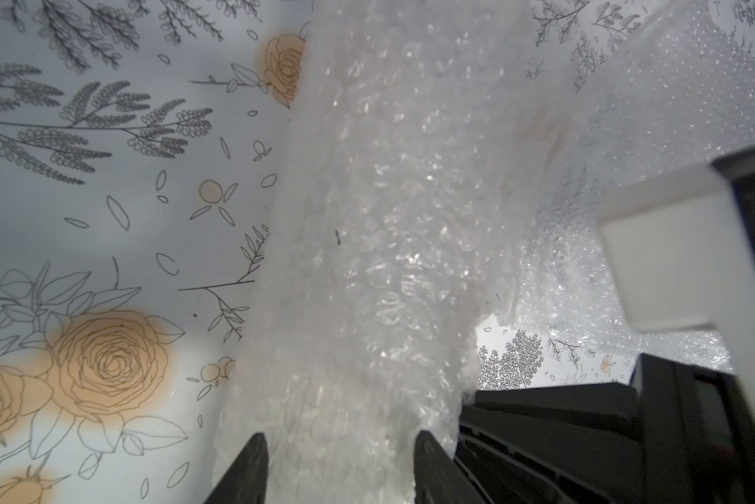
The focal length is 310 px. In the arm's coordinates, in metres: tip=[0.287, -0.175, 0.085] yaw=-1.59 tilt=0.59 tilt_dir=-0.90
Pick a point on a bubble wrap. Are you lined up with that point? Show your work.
Bubble wrap: at (674, 99)
Where the gripper would land: (276, 365)
Gap right in the image: about 0.389 m
Gap up in the image: about 0.182 m
Image right, in the arm's axes = (cos(yaw), sin(yaw)) = (cos(-1.59), sin(-1.59)) = (-0.019, -1.000)
Image up, in the arm's axes = (-sin(yaw), cos(yaw)) = (1.000, -0.019)
Move = gap right * image right + gap up * image up = 0.389 * (-0.019, -1.000) + 0.182 * (1.000, -0.019) = (0.175, -0.392) m
Target = tip + move = (0.287, -0.175) + (0.175, -0.392) = (0.462, -0.567) m
Length of the move = sqrt(0.175^2 + (-0.392)^2) = 0.429 m
Lined up (within 0.02 m)? 0.429 >= 0.02, so no
